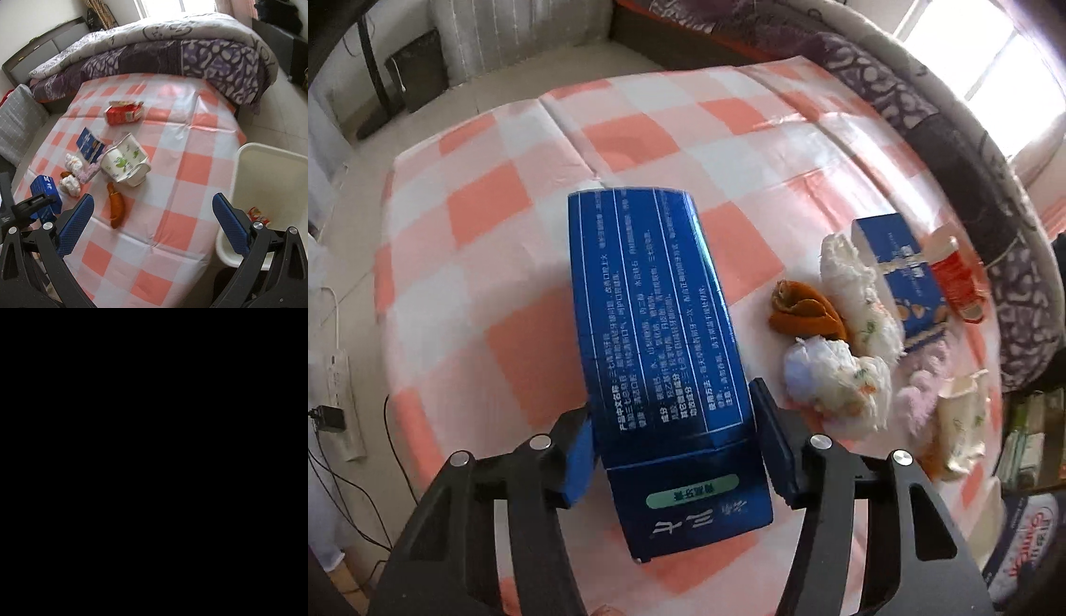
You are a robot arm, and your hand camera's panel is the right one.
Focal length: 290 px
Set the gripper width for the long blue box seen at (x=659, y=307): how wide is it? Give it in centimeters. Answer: 5.5
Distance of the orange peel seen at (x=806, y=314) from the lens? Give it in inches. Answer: 5.7
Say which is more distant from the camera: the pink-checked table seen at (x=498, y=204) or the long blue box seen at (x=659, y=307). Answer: pink-checked table
